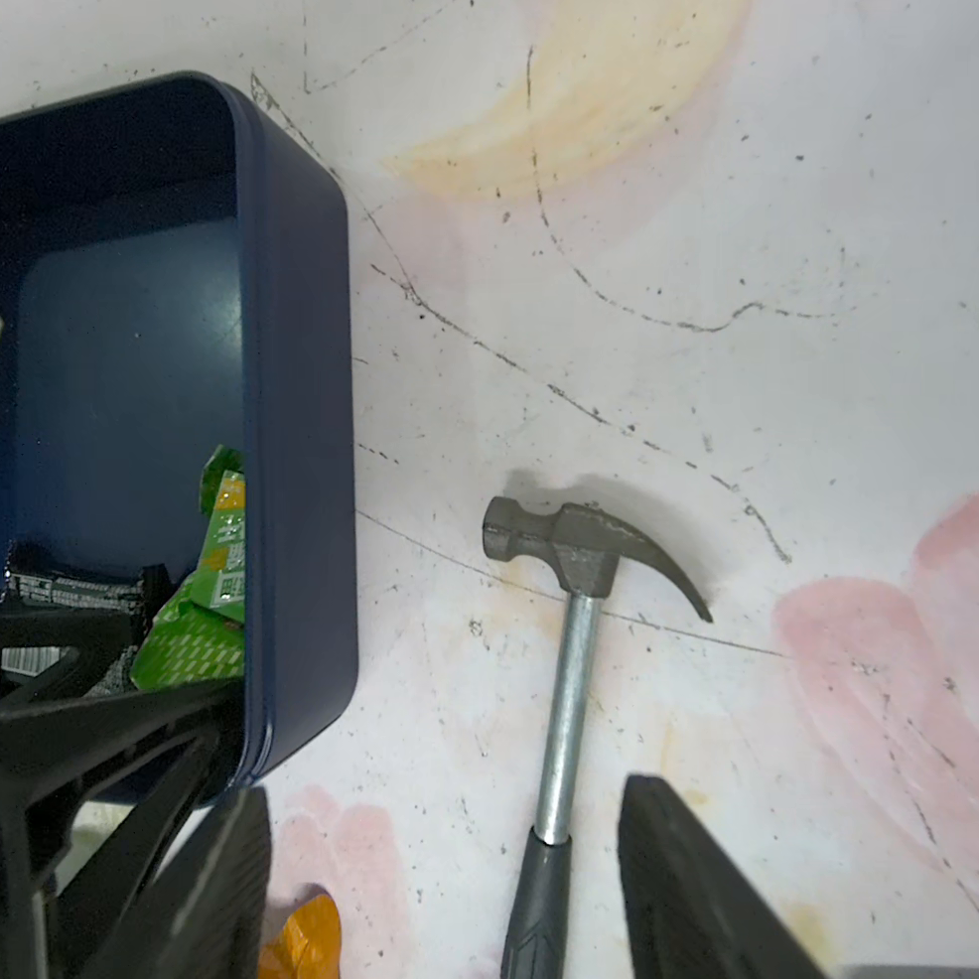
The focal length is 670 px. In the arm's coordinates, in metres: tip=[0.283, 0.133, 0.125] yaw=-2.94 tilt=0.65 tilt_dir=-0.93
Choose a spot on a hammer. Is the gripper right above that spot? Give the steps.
Hammer: pixel (567, 660)
Where the gripper would land: (550, 672)
Gap right in the image ≈ 0.005 m
Gap up in the image ≈ 0.004 m
Image right, in the arm's axes = (cos(yaw), sin(yaw)) = (cos(-2.94), sin(-2.94)) = (-0.980, -0.200)
Image up, in the arm's axes = (-sin(yaw), cos(yaw)) = (0.200, -0.980)
Move = gap right · image right + gap up · image up = 0.005 · (-0.980, -0.200) + 0.004 · (0.200, -0.980) = (-0.004, -0.005) m
Goal = tip + move = (0.283, 0.133) + (-0.004, -0.005) = (0.279, 0.128) m
Length of the move = √((-0.004)² + (-0.005)²) = 0.006 m
Lined up (within 0.02 m)? 0.006 < 0.02, so yes
